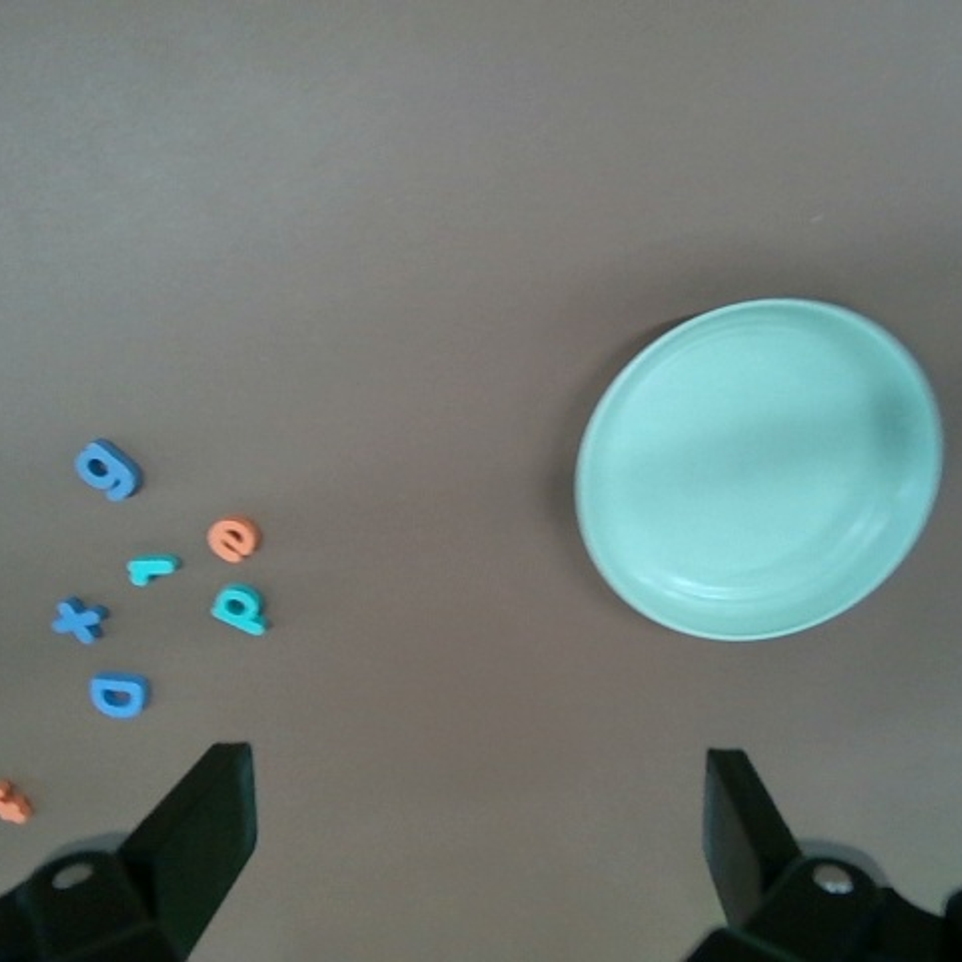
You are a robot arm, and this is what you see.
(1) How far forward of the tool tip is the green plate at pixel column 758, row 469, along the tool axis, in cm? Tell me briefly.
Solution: 28.1 cm more.
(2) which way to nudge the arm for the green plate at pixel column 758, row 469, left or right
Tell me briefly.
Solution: Confirmed: right.
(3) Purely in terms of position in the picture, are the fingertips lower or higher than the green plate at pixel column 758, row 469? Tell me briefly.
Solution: The fingertips are lower in the picture.
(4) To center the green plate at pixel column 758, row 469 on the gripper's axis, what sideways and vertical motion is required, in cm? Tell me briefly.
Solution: Shift 13.9 cm to the right and 3.5 cm up.
